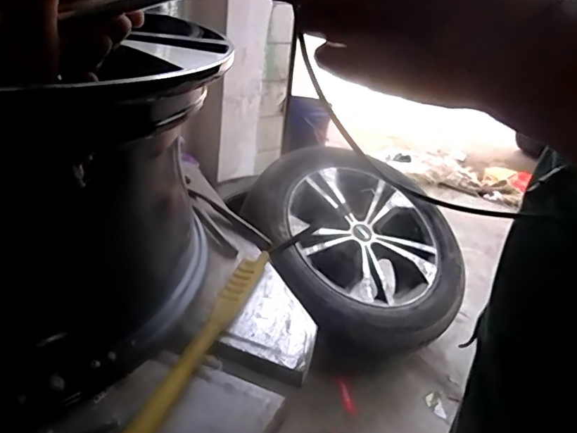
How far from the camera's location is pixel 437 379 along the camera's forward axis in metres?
1.271

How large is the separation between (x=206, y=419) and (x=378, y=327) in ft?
3.032

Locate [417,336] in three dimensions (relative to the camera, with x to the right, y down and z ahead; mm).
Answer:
(297, 277, 1201)

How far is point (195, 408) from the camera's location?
306 millimetres

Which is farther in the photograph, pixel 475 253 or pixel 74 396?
pixel 475 253

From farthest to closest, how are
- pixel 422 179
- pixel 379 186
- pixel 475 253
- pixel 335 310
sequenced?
1. pixel 422 179
2. pixel 475 253
3. pixel 379 186
4. pixel 335 310

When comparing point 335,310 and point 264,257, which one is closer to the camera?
point 264,257

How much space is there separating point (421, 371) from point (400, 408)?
126mm

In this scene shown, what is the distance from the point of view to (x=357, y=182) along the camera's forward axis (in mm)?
1441

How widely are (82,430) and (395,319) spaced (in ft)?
3.281

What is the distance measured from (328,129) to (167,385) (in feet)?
6.875

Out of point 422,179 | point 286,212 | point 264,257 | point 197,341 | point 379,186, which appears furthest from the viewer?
point 422,179

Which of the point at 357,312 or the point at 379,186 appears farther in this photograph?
the point at 379,186

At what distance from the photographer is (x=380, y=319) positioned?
46.88 inches

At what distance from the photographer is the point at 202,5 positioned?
5.167 feet

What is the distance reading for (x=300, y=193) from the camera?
1332 millimetres

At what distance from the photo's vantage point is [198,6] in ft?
5.079

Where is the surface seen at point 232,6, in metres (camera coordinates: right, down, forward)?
(-0.195, -0.723, 1.669)

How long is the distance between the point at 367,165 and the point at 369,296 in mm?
444

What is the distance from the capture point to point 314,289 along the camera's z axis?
1168mm

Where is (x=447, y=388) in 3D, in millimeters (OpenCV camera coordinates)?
(377, 409, 1244)

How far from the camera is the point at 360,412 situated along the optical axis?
123.3 cm

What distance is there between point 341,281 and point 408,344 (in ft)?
0.809
